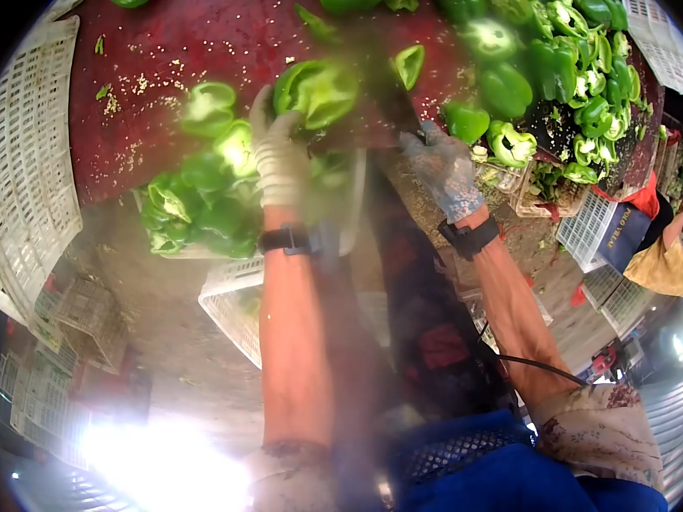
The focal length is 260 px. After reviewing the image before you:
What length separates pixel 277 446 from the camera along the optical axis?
0.552 feet

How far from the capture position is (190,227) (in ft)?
1.483

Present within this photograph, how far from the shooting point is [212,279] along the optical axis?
709mm

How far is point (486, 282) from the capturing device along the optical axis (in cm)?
27.2

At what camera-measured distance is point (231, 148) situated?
0.331 m

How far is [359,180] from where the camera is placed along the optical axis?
47.6 cm

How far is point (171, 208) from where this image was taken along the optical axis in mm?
383

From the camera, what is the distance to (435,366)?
0.341 m
